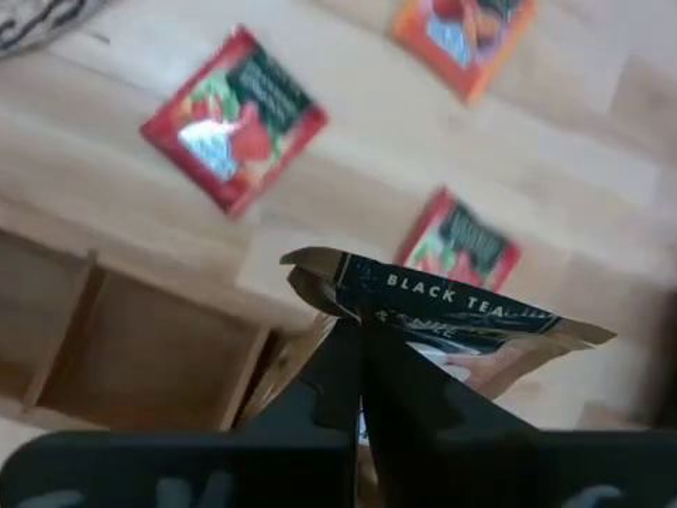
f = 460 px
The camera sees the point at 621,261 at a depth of 31cm.
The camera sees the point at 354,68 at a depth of 25cm.
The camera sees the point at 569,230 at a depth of 30cm.
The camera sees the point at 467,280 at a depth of 27cm.
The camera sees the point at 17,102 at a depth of 21cm.
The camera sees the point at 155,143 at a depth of 22cm.
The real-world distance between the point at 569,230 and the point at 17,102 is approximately 32cm.
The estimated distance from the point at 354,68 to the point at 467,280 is 14cm.
